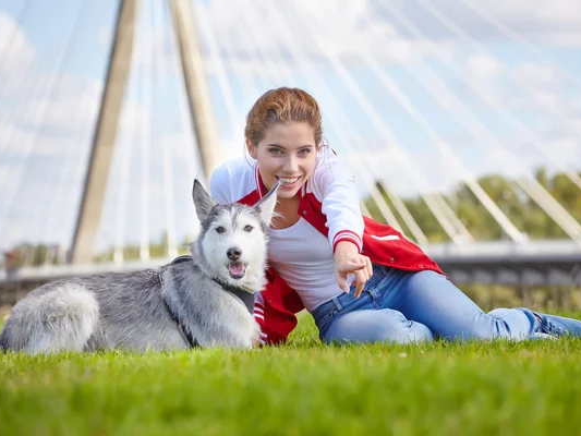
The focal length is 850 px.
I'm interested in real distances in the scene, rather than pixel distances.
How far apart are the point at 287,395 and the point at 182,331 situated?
7.02 ft

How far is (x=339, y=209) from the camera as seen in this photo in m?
4.94

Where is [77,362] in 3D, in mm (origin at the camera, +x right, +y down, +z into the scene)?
(-1037, 705, 4140)

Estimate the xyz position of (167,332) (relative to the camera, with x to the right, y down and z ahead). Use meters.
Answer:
(-0.71, 0.66, 4.90)

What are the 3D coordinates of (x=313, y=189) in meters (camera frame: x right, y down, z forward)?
(0.14, -0.18, 5.29)

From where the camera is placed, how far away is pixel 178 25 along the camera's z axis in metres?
21.9

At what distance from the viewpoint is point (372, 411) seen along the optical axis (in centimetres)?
266

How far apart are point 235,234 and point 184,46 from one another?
58.5ft

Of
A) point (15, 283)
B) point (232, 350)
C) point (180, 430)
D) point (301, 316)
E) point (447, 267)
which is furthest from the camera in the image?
point (15, 283)

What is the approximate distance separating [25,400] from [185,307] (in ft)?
6.66

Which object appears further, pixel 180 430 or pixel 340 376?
pixel 340 376

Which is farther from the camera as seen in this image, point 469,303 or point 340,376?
point 469,303

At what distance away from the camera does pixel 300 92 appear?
5.28m

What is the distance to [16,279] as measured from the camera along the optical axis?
101 ft

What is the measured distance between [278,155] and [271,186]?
25 centimetres

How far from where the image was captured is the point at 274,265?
550 cm

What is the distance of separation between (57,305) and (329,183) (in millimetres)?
1765

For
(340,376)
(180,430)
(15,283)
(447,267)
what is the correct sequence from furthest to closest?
1. (15,283)
2. (447,267)
3. (340,376)
4. (180,430)

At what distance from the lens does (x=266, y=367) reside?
3.63 meters

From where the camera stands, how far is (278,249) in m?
5.33

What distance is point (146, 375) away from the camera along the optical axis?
137 inches

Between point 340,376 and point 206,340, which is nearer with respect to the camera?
point 340,376

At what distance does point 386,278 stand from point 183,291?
4.76ft
